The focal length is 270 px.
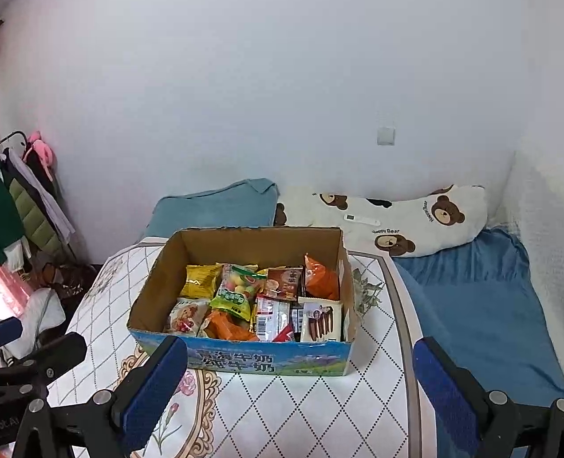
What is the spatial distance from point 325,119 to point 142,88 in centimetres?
98.3

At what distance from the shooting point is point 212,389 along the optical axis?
0.40 meters

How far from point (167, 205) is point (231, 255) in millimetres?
1166

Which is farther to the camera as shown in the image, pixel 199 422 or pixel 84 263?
pixel 84 263

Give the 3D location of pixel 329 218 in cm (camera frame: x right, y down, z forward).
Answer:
(23.3, -5.5, 135.2)

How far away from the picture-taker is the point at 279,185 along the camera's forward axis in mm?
1505

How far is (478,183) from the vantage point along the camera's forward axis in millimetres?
1224

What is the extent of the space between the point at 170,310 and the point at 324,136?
109.2cm

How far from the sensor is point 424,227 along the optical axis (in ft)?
3.85

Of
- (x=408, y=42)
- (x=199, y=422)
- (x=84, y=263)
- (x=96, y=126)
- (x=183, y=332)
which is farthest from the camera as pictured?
(x=84, y=263)

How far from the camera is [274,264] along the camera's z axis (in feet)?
2.04

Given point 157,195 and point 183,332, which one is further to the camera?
point 157,195

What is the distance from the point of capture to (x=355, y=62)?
40.99 inches

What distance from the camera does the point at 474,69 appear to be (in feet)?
2.95

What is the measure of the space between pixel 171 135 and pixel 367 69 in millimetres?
1054

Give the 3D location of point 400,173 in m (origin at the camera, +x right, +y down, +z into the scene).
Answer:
(0.611, -0.302, 1.320)

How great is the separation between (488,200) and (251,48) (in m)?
1.50

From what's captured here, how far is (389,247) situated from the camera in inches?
46.52

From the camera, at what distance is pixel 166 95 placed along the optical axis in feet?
4.01

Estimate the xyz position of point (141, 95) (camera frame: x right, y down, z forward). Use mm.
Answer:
(-765, -742, 1215)

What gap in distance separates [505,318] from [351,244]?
0.77 metres

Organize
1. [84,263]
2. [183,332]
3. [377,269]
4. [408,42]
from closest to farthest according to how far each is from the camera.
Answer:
[183,332]
[377,269]
[408,42]
[84,263]

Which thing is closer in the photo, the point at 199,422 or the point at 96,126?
the point at 199,422
